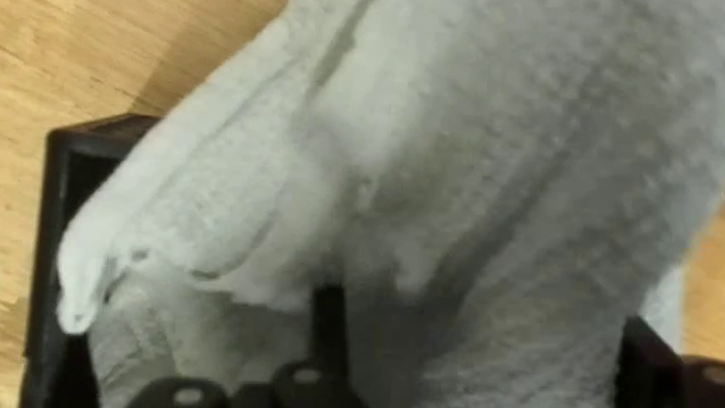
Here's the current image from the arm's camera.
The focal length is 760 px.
Could you tell me how far apart the cloth at [512, 77] and pixel [423, 27] really are (centimetres)?
Answer:
2.1 centimeters
What's the distance from my viewpoint to the cloth at [512, 77]?
1: 25.7 centimeters
2: 14.8 centimeters
Answer:
2
Guess how far pixel [352, 128] is from the lens.
1: 10.8 centimeters
2: 15.9 centimeters
Answer:
2
Estimate how far from the lens pixel [314, 209] is.
1: 10.2 centimeters
2: 40.5 centimeters
3: 16.1 centimeters
4: 25.6 centimeters
Answer:
3
Need depth of pixel [423, 27] from the camera.
1: 15.4 centimeters
2: 9.3 centimeters
Answer:
1
the depth at pixel [490, 320]?
1: 3.6 centimeters
2: 7.3 centimeters
3: 14.9 centimeters
4: 1.8 centimeters
Answer:
3
